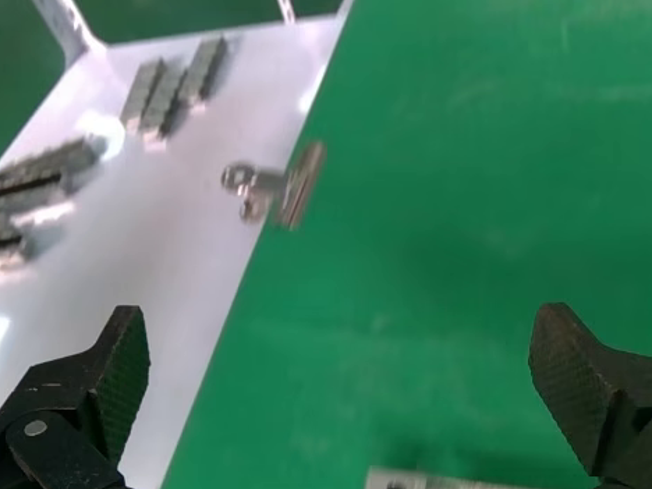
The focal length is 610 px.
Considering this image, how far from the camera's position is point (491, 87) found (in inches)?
15.98

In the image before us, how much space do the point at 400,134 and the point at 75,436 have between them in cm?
32.7

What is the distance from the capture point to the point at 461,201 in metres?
0.349

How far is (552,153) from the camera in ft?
1.169

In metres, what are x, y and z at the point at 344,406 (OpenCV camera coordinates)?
(0.009, 0.077, 0.284)

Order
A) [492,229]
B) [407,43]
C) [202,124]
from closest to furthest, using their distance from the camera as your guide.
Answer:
1. [492,229]
2. [407,43]
3. [202,124]

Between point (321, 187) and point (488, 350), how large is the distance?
5.97 inches

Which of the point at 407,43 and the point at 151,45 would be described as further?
the point at 151,45

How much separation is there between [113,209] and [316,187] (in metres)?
0.291

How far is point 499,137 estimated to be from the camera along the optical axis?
37.4 cm

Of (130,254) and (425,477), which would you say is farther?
(130,254)

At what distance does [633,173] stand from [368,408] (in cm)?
19.1

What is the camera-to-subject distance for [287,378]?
0.988ft

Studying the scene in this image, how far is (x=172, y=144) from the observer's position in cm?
63.8

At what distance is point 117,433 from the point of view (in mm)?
127

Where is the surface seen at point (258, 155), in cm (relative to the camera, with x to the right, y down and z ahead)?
(-6.6, -8.6, 59.2)

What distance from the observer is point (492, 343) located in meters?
0.287

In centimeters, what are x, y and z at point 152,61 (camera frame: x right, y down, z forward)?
(-20.9, -21.8, 73.1)

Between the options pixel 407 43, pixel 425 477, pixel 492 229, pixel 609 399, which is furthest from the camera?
pixel 407 43

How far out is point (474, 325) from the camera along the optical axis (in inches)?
11.66

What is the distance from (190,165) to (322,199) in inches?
10.68

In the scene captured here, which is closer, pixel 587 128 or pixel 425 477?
pixel 425 477

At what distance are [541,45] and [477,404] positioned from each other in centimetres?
26.5
